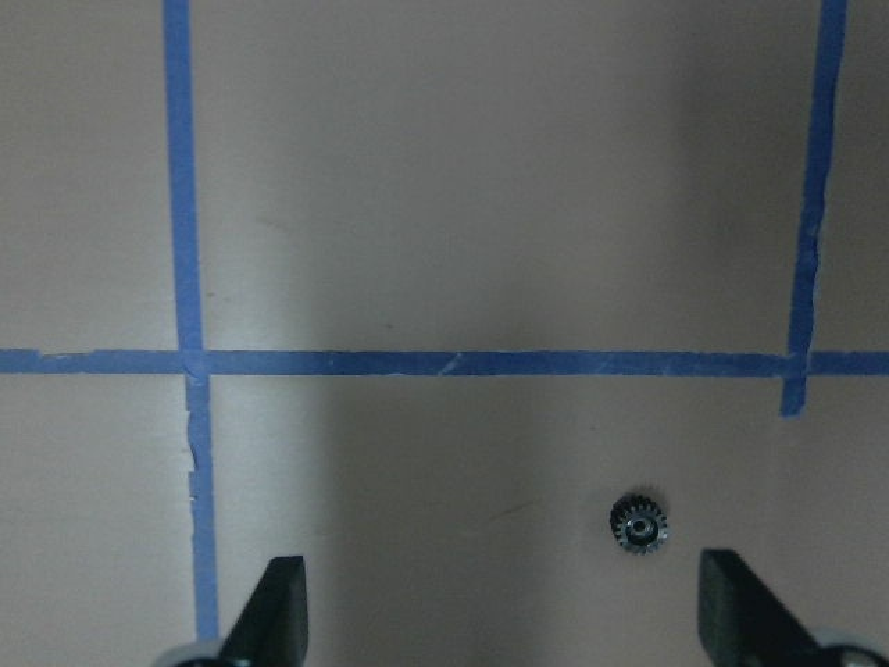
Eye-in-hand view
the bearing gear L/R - Right
